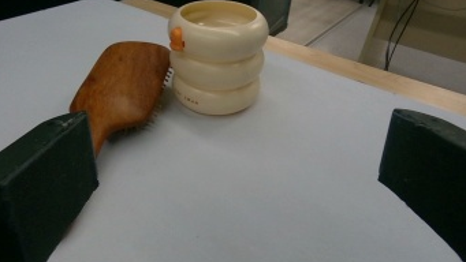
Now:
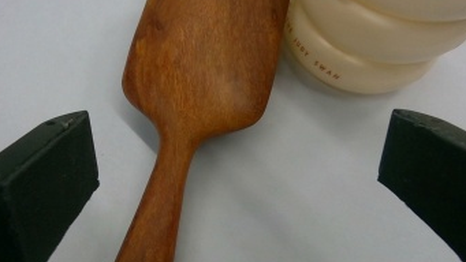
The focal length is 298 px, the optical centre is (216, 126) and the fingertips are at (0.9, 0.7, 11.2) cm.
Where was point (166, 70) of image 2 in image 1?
[93, 96]
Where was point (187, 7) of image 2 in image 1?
[109, 71]
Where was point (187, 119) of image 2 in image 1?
[102, 117]
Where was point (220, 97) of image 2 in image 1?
[122, 106]
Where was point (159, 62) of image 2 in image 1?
[90, 94]
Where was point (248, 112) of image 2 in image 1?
[137, 113]
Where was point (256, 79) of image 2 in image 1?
[143, 99]
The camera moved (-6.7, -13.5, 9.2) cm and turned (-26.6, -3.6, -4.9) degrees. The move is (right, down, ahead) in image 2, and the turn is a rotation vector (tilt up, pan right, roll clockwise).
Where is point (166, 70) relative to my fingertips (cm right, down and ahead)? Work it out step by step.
Match in image 1: (93, 96)
Lens distortion: small
With the camera's turn undone = (93, 96) rotated by (26.6, 3.6, 4.9) degrees = (104, -72)
Disparity in y = -72 - 70 = -142 px
Pixels from centre = -72 - 126 = -198 px
Depth = (focal length · move down - pixels from centre · move ahead) / disparity = (298 · (-13.5) - (-198) · 9.2) / (-142) = (-4023 - (-1821.6)) / (-142) = -2201.4 / (-142) = 15.5 cm
Right of the camera = (x - centre x) · depth / focal length = (166 - 216) · 15.5 / 298 = -2.6 cm
Down from the camera = (y - centre y) · depth / focal length = (70 - 126) · 15.5 / 298 = -2.9 cm
From the fingertips = (right, down, depth) - fingertips = (-2.6, -2.9, 15.5) - (0.9, 0.7, 11.2) = (-3.5, -3.6, 4.3) cm
Would closing now pinch that exact spot? no
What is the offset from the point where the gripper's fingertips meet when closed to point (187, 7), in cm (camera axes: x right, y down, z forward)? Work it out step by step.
Match in image 1: (109, 71)
Lens distortion: small
With the camera's turn undone = (109, 71) rotated by (26.6, 3.6, 4.9) degrees = (120, -107)
Disparity in y = -107 - 7 = -114 px
Pixels from centre = -107 - 126 = -233 px
Depth = (focal length · move down - pixels from centre · move ahead) / disparity = (298 · (-13.5) - (-233) · 9.2) / (-114) = (-4023 - (-2143.6)) / (-114) = -1879.4 / (-114) = 16.5 cm
Right of the camera = (x - centre x) · depth / focal length = (187 - 216) · 16.5 / 298 = -1.6 cm
Down from the camera = (y - centre y) · depth / focal length = (7 - 126) · 16.5 / 298 = -6.6 cm
From the fingertips = (right, down, depth) - fingertips = (-1.6, -6.6, 16.5) - (0.9, 0.7, 11.2) = (-2.5, -7.3, 5.3) cm
Would closing now pinch that exact spot? no
